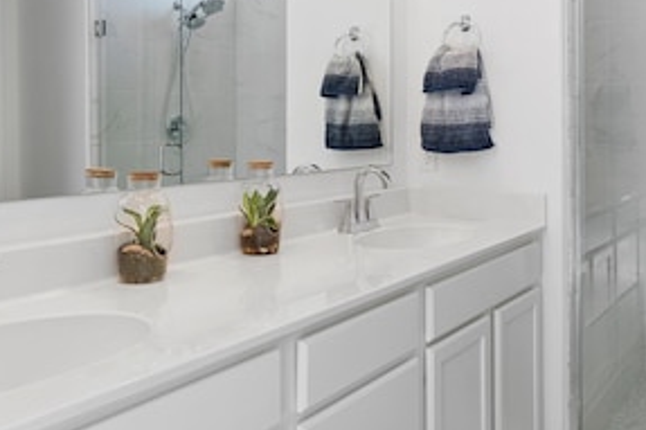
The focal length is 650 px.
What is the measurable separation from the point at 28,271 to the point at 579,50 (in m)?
1.70

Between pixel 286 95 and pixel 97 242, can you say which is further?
pixel 286 95

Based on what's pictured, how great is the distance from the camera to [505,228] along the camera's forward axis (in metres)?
1.98

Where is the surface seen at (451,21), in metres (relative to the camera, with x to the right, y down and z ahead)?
(0.47, -0.70, 2.23)

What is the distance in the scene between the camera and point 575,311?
210 centimetres

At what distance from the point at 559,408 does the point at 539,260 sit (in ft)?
1.57

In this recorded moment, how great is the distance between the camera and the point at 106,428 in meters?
0.91

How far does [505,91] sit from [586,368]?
0.99 m

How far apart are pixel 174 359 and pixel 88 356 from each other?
0.30m

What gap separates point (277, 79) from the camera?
1.94m

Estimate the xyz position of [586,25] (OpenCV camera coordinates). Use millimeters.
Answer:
(929, -664, 2113)

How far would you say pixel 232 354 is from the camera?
3.49 feet

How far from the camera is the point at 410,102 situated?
7.78ft

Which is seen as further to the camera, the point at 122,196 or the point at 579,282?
the point at 579,282

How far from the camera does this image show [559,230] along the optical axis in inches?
80.8

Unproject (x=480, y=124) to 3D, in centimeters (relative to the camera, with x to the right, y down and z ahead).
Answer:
(53, -30, 209)

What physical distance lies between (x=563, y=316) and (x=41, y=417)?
5.49ft

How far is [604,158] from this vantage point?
7.50ft

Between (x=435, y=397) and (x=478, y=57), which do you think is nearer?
(x=435, y=397)

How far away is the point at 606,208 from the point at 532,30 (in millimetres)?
748

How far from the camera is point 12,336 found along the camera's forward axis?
1.20 m
